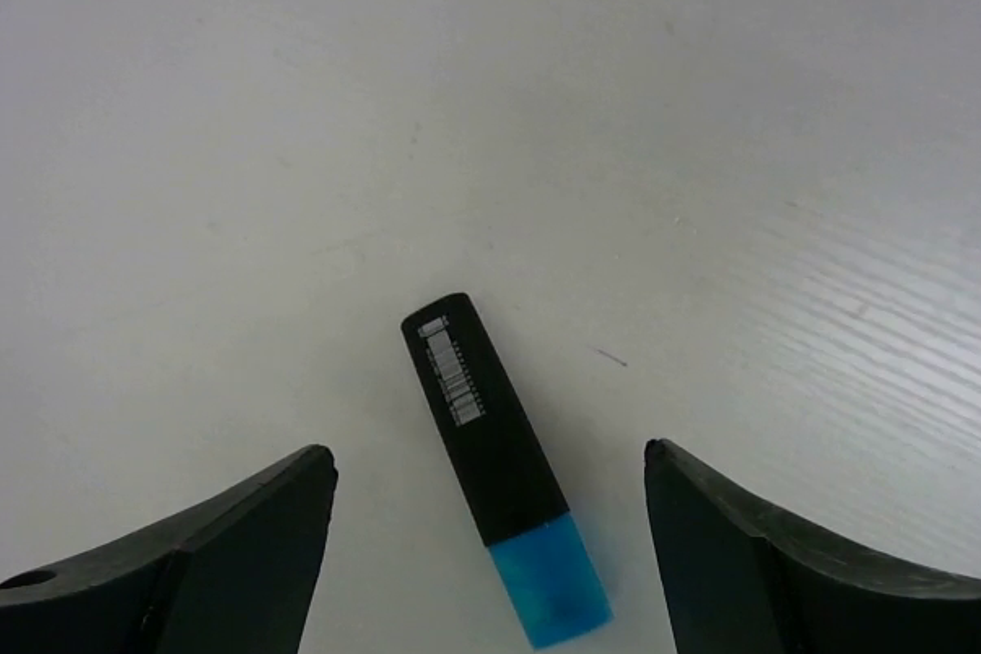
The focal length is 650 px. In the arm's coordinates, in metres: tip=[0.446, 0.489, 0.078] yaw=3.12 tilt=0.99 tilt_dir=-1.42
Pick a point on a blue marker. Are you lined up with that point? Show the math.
Blue marker: pixel (519, 511)
Where the gripper would land if lowered vertically: (519, 453)
Gap right in the picture: about -0.001 m
Gap up in the picture: about -0.016 m
Picture right, in the arm's axes = (cos(yaw), sin(yaw)) = (cos(3.12), sin(3.12)) = (-1.000, 0.022)
Picture up, in the arm's axes = (-sin(yaw), cos(yaw)) = (-0.022, -1.000)
Move = gap right * picture right + gap up * picture up = -0.001 * (-1.000, 0.022) + (-0.016) * (-0.022, -1.000) = (0.001, 0.016) m
New position = tip + move = (0.446, 0.489) + (0.001, 0.016) = (0.447, 0.505) m
Length of the move = sqrt(0.001^2 + 0.016^2) = 0.016 m
Lined up (within 0.02 m)? 0.016 < 0.02, so yes
